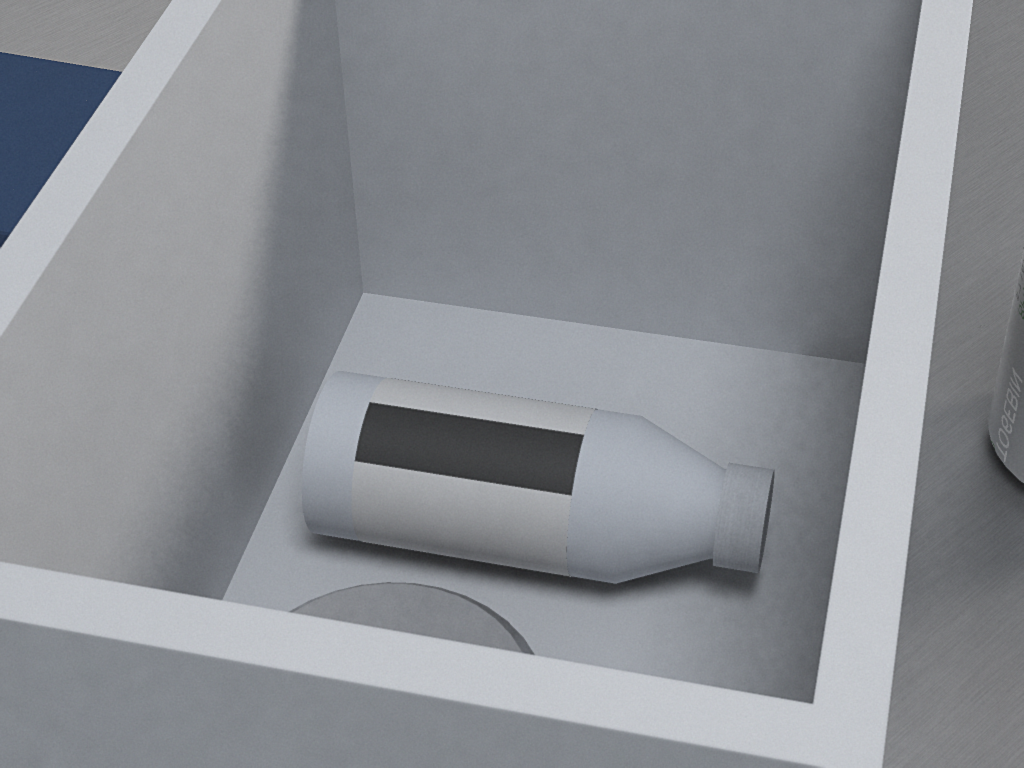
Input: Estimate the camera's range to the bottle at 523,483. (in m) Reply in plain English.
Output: In this image, the depth of the bottle at 523,483 is roughly 0.534 meters.
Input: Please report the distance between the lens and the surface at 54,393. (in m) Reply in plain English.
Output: The distance from the camera to the surface at 54,393 is 0.425 meters.
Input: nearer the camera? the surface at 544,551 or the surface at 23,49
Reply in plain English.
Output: Of the surface at 544,551 and the surface at 23,49, the lower depth value goes to the surface at 544,551.
